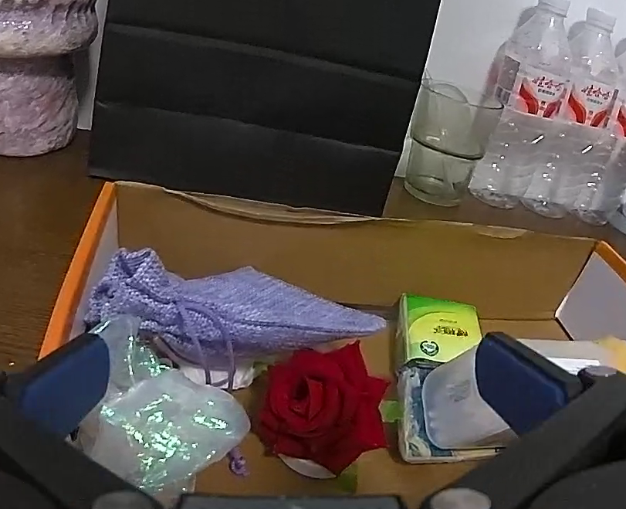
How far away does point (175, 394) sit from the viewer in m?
0.20

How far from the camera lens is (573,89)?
0.52m

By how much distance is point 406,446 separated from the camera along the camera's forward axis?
0.26 metres

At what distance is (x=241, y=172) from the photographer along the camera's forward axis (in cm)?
46.8

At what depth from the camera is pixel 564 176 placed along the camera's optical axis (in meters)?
0.58

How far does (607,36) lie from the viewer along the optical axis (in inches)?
20.19

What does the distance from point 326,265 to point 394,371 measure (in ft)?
0.25

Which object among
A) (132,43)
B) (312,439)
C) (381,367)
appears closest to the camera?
(312,439)

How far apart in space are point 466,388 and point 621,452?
0.17 m

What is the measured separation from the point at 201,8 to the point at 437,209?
0.29 meters

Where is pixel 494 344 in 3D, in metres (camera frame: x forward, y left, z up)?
(0.135, -0.044, -0.022)

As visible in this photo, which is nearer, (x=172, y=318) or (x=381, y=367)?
(x=172, y=318)

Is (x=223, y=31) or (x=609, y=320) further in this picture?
(x=223, y=31)

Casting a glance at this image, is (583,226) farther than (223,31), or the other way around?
(583,226)

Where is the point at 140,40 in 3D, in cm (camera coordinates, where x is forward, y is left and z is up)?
(40.8, 13.2, 16.2)

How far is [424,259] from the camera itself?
1.172 feet

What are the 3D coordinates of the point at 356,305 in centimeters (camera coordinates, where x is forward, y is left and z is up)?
(36.9, -2.8, -3.3)

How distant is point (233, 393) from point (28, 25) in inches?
12.90

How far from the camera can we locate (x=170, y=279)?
0.747 feet

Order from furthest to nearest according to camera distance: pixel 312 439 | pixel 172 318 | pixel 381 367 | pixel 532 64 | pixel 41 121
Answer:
pixel 532 64, pixel 41 121, pixel 381 367, pixel 312 439, pixel 172 318

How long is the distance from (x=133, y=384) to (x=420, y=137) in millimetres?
409

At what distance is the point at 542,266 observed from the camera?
37.8 centimetres

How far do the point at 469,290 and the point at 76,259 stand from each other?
25.1cm
